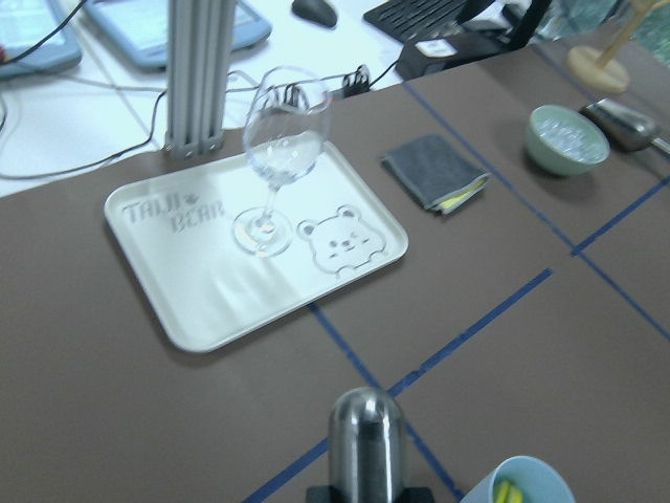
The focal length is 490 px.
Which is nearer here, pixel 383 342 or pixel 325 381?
pixel 325 381

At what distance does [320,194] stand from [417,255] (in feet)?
0.49

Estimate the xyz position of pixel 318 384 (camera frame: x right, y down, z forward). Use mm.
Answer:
(-17, 129, 483)

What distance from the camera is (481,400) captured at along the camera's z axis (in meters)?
0.52

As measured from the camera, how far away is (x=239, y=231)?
22.42 inches

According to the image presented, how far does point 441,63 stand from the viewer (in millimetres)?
1018

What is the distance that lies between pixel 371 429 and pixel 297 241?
435 millimetres

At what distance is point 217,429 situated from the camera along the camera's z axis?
1.420 ft

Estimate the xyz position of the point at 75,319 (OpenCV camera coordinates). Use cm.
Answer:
(-24.5, 6.1, 45.9)

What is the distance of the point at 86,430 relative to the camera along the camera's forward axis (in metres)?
0.41

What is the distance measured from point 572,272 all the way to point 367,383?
0.36 metres

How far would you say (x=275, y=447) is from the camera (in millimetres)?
436

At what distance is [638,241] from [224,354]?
65.6 cm

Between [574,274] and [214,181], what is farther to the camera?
[574,274]

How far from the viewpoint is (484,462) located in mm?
479

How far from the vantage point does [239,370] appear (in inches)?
18.51

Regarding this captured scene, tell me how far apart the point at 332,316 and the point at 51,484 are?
290mm

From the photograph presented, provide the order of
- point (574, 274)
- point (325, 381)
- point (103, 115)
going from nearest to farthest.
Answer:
point (325, 381) < point (574, 274) < point (103, 115)

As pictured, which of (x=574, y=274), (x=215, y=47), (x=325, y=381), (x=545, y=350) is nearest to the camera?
(x=325, y=381)

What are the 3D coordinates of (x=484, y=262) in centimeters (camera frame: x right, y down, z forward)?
(19.7, 1.1, 64.5)

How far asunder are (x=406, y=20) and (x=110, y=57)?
2.279 feet

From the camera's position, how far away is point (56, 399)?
0.41 m

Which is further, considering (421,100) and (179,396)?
(421,100)
